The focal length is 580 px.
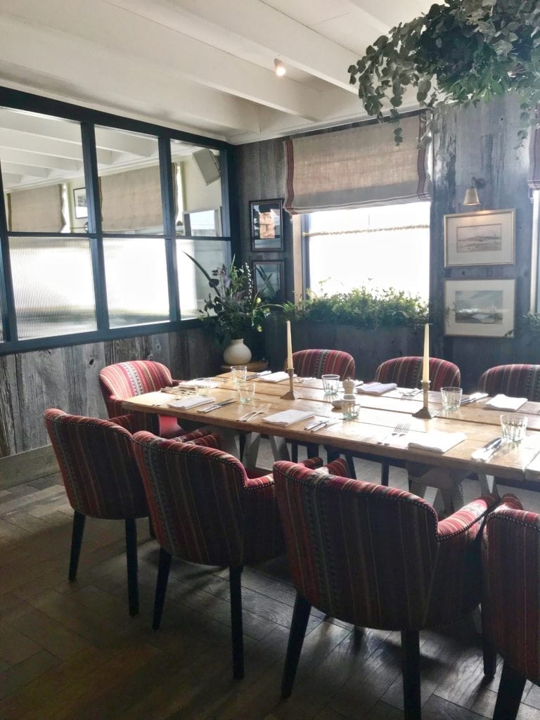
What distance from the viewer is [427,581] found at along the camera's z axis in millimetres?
1673

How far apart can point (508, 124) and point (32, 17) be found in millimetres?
3162

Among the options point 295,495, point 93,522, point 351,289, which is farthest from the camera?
point 351,289

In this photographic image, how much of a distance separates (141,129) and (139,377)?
231cm

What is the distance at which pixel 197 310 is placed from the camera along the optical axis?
570 cm

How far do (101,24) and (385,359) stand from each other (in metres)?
3.19

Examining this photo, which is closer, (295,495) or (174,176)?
(295,495)

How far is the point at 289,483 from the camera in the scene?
1.76m

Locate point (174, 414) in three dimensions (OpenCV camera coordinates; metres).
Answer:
(-0.50, 0.28, 3.03)

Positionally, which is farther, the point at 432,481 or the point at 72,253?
the point at 72,253

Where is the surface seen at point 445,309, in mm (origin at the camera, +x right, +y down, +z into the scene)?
(1393, -399, 4629)

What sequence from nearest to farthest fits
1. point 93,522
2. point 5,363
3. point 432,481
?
1. point 432,481
2. point 93,522
3. point 5,363

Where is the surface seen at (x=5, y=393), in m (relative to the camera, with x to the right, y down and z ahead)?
(-1.91, 0.24, 4.21)

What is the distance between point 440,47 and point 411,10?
1.81 metres

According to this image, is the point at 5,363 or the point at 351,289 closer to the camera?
the point at 5,363

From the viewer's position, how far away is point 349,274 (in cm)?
536

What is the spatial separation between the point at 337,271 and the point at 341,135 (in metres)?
1.19

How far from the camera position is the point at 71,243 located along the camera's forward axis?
14.9ft

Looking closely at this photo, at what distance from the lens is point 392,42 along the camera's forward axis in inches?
75.6

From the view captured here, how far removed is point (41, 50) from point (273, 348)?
3.17 metres

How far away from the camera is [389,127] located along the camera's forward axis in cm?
472

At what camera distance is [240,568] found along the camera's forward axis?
6.99 feet

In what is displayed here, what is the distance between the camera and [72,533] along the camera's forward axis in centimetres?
285
